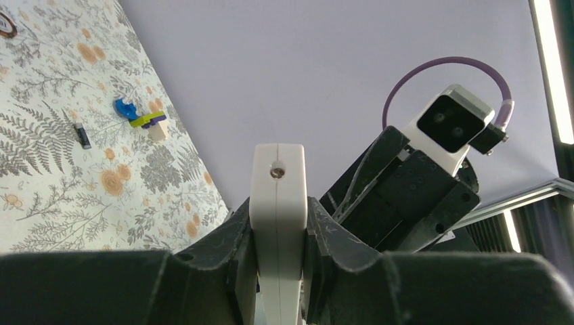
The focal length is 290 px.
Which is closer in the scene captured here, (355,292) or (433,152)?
(355,292)

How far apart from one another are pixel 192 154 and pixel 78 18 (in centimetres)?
38.0

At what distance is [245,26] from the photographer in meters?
0.773

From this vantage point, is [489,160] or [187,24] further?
[489,160]

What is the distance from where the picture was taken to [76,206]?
39.4cm

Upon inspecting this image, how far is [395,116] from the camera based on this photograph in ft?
2.664

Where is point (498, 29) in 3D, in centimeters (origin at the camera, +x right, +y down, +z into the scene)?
(53.6, -34.7, 73.4)

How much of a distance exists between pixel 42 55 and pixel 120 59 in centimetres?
20.9

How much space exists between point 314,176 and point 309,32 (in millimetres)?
400

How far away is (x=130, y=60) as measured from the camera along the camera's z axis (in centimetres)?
68.1

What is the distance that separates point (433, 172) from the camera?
23.0cm

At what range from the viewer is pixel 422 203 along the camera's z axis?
0.228 m

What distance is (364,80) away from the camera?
792 millimetres

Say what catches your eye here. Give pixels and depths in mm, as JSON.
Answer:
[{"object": "remote control", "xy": [277, 176], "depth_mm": 108}]

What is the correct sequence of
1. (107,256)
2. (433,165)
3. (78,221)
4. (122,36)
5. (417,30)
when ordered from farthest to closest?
(417,30)
(122,36)
(78,221)
(433,165)
(107,256)

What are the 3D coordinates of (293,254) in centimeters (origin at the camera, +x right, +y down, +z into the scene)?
(0.2, 3.5, 11.3)

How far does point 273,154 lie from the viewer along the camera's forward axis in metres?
0.112

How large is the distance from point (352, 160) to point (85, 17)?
718mm
